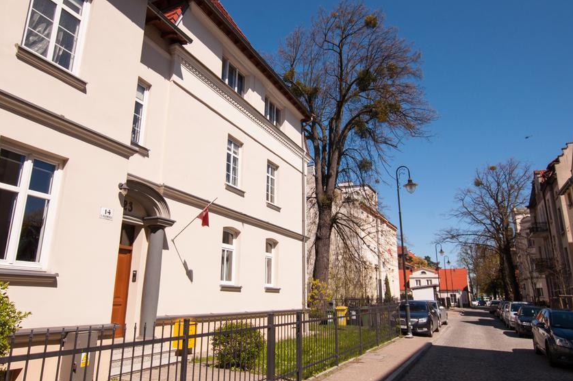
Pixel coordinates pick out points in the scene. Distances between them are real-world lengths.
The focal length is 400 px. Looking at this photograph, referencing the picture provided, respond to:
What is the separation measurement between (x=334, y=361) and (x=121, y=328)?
532 cm

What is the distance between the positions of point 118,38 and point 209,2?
4.90m

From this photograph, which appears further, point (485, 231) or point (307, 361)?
point (485, 231)

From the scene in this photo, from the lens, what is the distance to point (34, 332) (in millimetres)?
6157

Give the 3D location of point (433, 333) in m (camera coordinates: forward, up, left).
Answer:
(20.92, -7.40, -7.61)

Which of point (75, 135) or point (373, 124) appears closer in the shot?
point (75, 135)

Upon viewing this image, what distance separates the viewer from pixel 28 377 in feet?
20.5

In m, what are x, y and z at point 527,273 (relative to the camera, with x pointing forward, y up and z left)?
(54.52, -11.05, -32.26)

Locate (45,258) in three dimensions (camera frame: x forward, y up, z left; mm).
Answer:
(6804, -1190, 4220)

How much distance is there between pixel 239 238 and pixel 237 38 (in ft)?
23.8

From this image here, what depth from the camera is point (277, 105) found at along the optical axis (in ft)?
60.6

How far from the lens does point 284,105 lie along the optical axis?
18.9m

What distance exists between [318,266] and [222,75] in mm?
10920

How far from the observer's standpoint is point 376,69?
71.4 feet

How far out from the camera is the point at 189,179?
11676mm

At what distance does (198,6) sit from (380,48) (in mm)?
12183

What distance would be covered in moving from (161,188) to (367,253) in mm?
45453

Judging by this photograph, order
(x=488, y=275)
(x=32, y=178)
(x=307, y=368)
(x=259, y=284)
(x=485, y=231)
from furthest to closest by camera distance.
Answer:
1. (x=488, y=275)
2. (x=485, y=231)
3. (x=259, y=284)
4. (x=307, y=368)
5. (x=32, y=178)

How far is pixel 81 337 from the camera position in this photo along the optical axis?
673 cm

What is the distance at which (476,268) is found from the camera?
5917 centimetres

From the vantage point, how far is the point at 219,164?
13273mm

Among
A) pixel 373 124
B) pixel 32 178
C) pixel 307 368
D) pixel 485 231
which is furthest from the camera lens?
pixel 485 231

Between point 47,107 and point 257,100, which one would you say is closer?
point 47,107
